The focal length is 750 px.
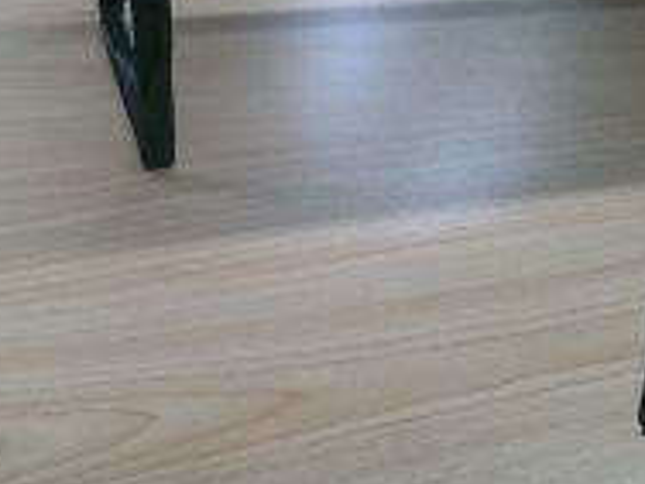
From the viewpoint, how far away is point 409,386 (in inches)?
8.78

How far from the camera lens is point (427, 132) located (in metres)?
0.367

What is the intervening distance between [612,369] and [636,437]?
27 millimetres

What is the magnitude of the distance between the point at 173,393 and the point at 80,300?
53 mm

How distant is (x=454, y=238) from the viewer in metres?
0.291

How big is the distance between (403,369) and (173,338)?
71mm

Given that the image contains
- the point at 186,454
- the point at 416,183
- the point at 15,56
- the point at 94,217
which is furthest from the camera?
the point at 15,56

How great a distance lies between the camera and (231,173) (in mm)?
317

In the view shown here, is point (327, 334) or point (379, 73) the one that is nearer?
point (327, 334)

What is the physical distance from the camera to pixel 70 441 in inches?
7.52

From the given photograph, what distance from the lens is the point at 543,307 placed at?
0.262 m

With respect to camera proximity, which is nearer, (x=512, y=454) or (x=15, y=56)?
(x=512, y=454)

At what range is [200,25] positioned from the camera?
0.472 meters

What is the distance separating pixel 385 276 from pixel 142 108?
11.9 cm

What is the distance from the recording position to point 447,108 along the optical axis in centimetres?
39.2

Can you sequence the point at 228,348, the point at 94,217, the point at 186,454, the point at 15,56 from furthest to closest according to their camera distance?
the point at 15,56, the point at 94,217, the point at 228,348, the point at 186,454

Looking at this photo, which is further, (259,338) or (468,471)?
(259,338)

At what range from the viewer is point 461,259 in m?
0.281

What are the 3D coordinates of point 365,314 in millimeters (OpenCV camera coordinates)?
(13, 24, 249)

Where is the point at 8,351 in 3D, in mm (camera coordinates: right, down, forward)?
(-95, 33, 215)

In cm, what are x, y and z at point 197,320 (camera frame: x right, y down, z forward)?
(-4.1, 2.5, 23.6)

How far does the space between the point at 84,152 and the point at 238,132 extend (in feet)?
0.239

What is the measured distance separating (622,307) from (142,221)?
174 millimetres
